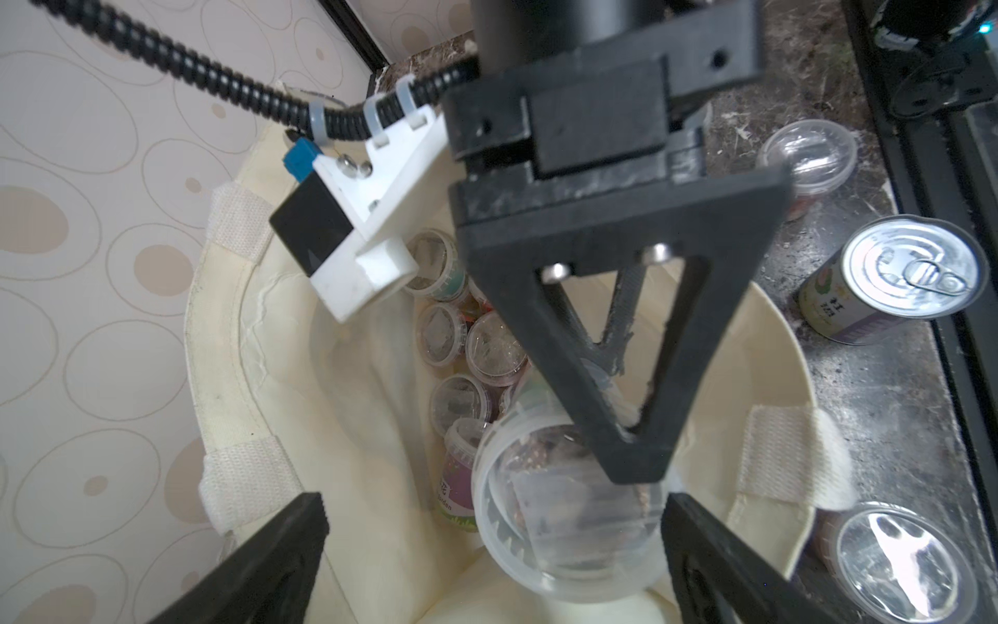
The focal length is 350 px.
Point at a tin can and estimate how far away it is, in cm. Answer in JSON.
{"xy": [861, 284], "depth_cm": 25.7}
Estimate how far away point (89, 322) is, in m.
0.36
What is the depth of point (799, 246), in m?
0.35
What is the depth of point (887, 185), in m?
0.33
